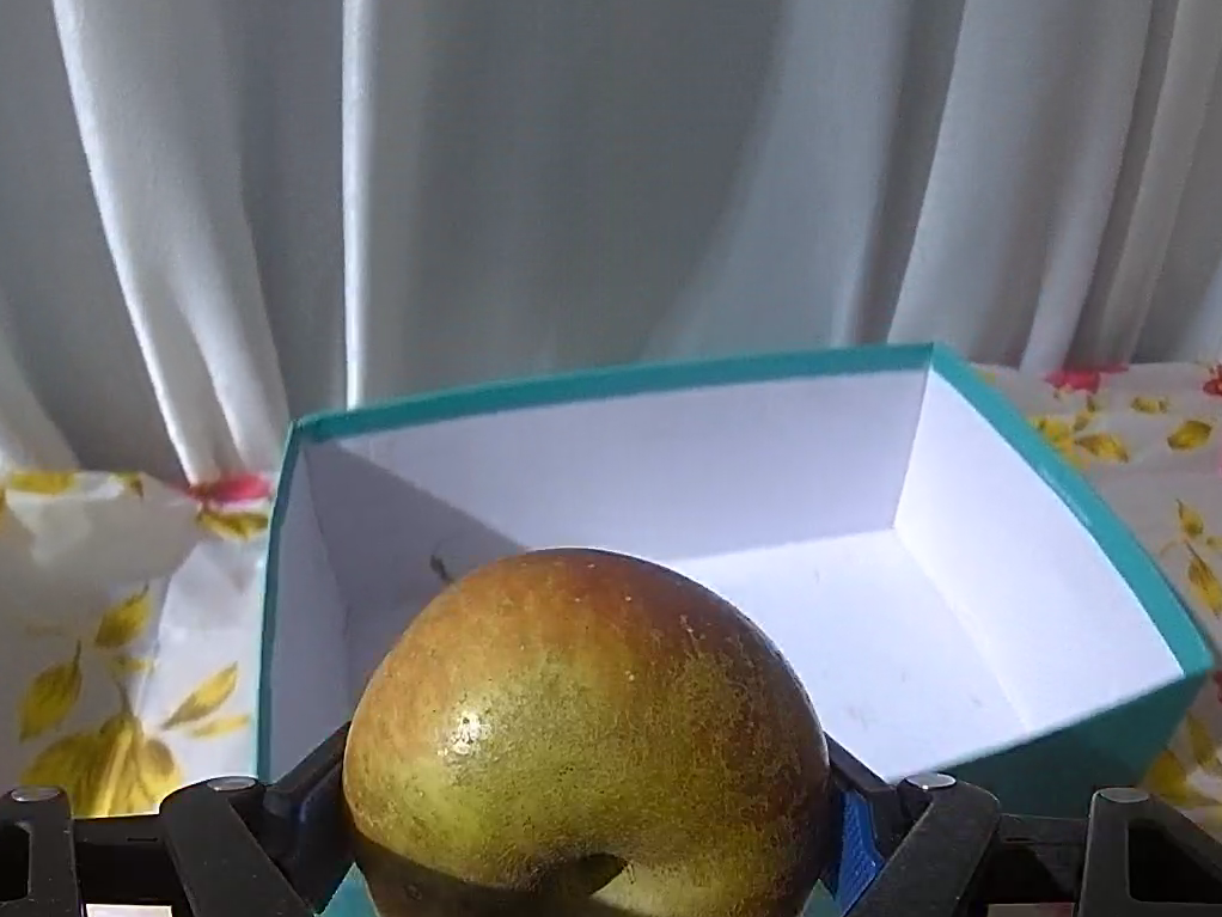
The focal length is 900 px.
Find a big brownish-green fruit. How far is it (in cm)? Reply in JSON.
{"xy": [584, 770], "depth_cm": 9.7}
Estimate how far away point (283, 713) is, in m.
0.251
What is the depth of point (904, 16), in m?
0.399
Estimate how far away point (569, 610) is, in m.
0.104
